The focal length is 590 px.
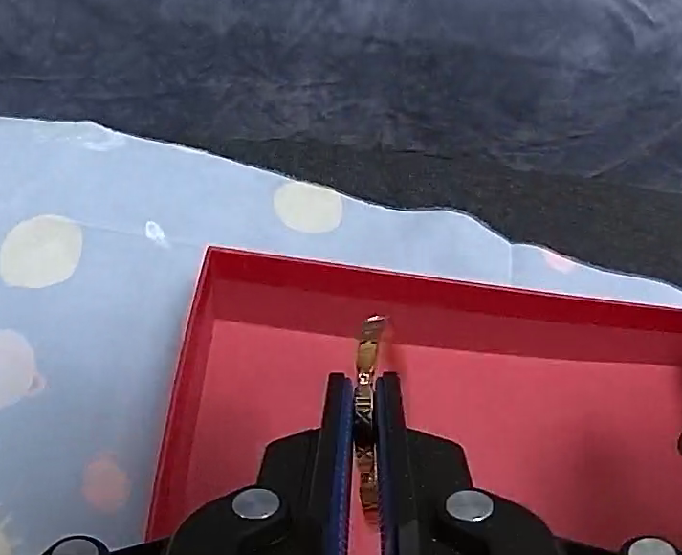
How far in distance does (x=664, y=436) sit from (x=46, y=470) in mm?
266

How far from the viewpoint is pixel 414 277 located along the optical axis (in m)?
0.215

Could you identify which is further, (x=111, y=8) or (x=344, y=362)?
(x=111, y=8)

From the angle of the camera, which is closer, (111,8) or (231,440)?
(231,440)

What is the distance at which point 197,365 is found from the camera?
209 millimetres

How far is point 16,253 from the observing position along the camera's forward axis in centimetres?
24.7

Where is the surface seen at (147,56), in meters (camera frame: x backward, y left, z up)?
(-0.640, 0.233, 0.259)

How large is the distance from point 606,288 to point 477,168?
101 millimetres

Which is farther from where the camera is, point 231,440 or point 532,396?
point 532,396

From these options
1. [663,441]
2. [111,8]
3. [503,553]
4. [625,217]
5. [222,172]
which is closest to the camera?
[503,553]

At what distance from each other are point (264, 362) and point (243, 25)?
510 mm

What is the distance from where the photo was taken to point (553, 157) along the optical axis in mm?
794

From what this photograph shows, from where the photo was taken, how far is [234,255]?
207mm

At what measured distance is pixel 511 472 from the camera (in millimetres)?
224

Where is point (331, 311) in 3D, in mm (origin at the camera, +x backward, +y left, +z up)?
(-232, 4, -13)

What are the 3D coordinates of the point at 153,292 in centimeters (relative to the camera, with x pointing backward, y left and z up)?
(-24.8, 8.2, -0.7)

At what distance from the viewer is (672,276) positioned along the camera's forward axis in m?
0.307

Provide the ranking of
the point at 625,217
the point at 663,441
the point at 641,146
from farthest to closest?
1. the point at 641,146
2. the point at 625,217
3. the point at 663,441

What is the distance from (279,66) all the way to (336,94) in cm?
8.1

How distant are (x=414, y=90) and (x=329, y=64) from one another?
0.114 meters

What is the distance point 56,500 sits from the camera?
0.190 meters

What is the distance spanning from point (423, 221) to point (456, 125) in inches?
19.74

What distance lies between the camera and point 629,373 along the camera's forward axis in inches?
10.14
